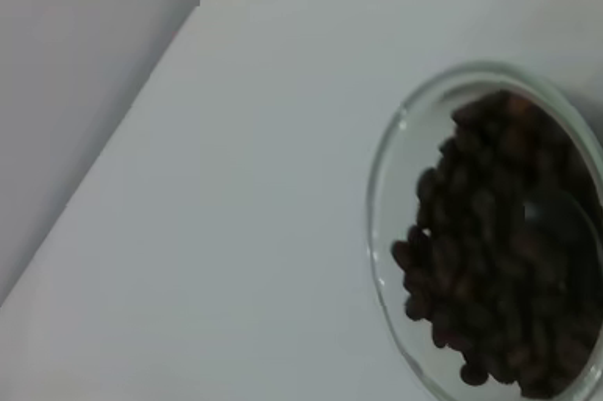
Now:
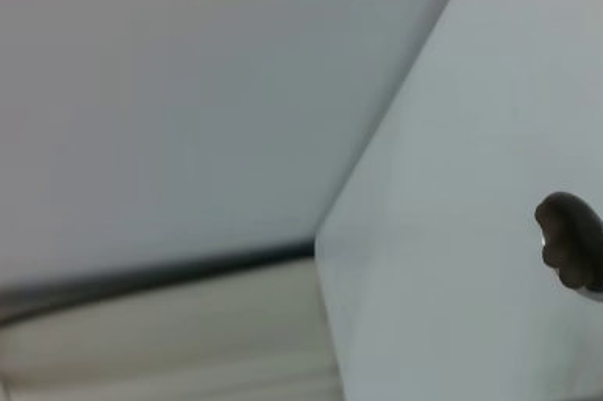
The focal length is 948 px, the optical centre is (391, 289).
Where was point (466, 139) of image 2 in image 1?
[100, 314]
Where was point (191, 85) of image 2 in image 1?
out of view
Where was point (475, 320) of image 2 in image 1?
out of view
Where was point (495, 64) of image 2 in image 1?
[124, 253]
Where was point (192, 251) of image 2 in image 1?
out of view
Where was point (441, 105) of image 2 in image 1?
[76, 281]
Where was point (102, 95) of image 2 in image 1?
out of view
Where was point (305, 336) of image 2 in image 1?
out of view
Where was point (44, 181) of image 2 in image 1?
out of view
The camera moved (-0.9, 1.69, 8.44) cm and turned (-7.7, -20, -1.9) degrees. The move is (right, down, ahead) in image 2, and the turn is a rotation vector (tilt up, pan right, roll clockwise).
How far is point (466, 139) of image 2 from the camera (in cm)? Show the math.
Match in image 1: (100, 314)
Lens distortion: small
With the camera's turn undone = (100, 314) rotated by (7.7, 20, 1.9) degrees = (441, 183)
Parallax in y = 183 - 139 = 44 px
Pixels from centre = 183 - 289 = -106 px
Depth = (focal length * move down - pixels from centre * move ahead) / parallax = (948 * 1.69 - (-106) * 8.44) / 44 = (1602.12 - (-894.64)) / 44 = 2496.76 / 44 = 56.7 cm
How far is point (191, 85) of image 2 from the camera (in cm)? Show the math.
Match in image 1: out of view, so can't triangulate
Estimated depth ~ 60.8 cm
